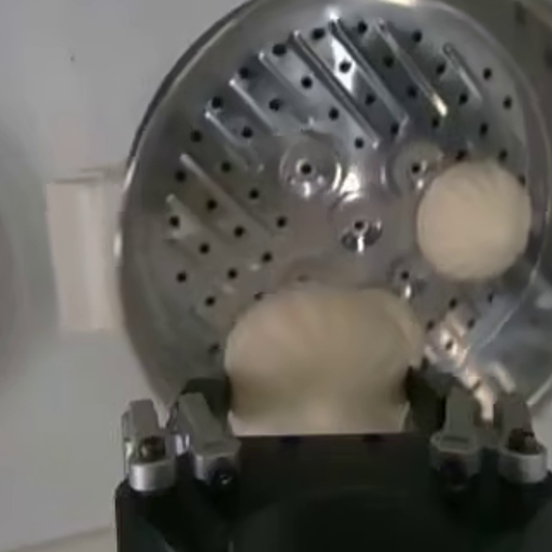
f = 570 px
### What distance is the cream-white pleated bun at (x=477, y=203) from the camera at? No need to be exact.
13 in

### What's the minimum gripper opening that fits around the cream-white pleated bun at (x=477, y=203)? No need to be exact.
3 in

